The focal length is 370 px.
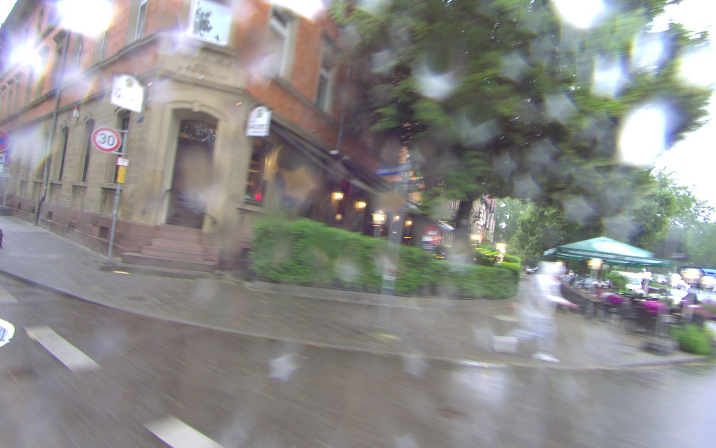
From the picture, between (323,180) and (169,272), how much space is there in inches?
268

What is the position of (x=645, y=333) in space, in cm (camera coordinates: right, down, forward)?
(924, 308, 1188)

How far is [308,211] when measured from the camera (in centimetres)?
1373

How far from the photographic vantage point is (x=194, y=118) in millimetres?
9810

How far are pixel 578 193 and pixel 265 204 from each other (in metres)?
9.17

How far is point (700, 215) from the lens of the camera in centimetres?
5707

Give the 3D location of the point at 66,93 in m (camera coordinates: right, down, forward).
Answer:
(-6.66, -3.06, 8.36)

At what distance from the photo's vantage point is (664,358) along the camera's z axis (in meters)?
8.52

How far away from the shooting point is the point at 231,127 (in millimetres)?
9458

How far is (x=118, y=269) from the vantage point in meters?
8.13

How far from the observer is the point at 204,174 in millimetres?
10076

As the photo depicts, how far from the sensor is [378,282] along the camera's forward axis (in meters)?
9.02

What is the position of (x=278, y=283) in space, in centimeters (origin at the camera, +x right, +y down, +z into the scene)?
(-187, 108, 848)

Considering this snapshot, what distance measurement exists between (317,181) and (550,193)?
25.6 feet

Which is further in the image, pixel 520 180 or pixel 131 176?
pixel 520 180

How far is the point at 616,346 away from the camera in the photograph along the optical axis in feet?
29.5

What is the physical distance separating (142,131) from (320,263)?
5.55 metres

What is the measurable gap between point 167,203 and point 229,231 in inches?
71.4

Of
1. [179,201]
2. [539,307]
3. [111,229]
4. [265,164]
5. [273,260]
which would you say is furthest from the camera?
[265,164]

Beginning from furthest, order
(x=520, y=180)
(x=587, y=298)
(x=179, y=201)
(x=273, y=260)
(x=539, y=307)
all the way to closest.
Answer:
(x=587, y=298)
(x=520, y=180)
(x=179, y=201)
(x=273, y=260)
(x=539, y=307)

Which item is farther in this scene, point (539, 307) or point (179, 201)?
point (179, 201)

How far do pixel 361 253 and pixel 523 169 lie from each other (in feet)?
20.2

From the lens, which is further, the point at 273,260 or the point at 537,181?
the point at 537,181
